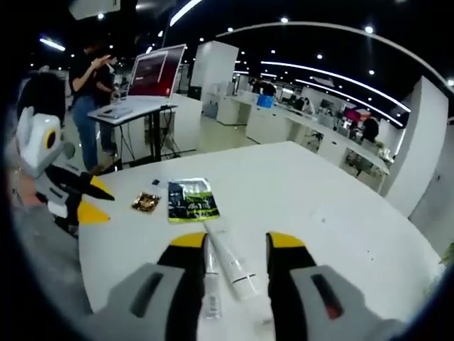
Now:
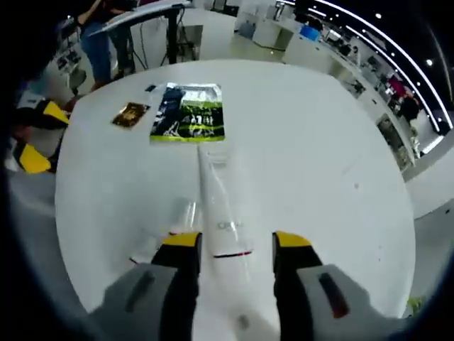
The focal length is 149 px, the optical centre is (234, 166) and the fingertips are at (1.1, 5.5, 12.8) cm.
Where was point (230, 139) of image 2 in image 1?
[224, 216]
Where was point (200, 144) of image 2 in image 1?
[204, 221]
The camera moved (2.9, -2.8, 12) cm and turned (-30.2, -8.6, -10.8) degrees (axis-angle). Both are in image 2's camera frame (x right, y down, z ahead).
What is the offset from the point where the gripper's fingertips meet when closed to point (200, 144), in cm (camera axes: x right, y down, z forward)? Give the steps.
In image 1: (204, 221)
Lens distortion: too large to triangulate
Depth by eye ≈ 21.5 cm
Right of the camera ≈ -5.1 cm
Down from the camera ≈ -3.3 cm
From the fingertips = (right, down, depth) - fingertips = (-5.1, -3.3, 21.5) - (1.1, 5.5, 12.8) = (-6.2, -8.8, 8.7) cm
Between the fingers? no
